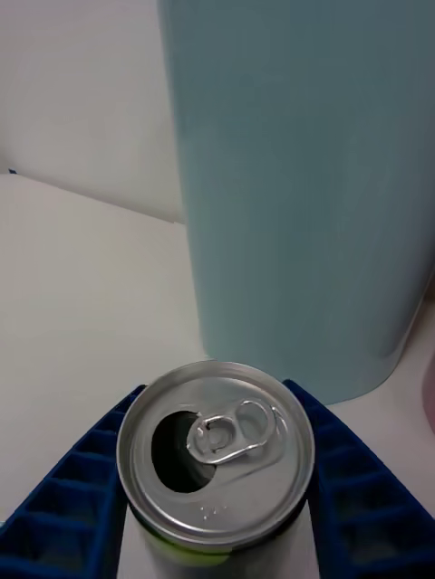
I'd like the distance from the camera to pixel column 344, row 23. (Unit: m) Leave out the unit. 0.103
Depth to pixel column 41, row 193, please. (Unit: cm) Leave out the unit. 54.6
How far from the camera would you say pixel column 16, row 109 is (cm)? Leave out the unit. 53.8
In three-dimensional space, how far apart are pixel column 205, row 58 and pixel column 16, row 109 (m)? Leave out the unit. 0.542
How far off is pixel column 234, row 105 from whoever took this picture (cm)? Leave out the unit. 13.1
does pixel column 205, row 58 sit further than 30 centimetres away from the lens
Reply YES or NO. NO.
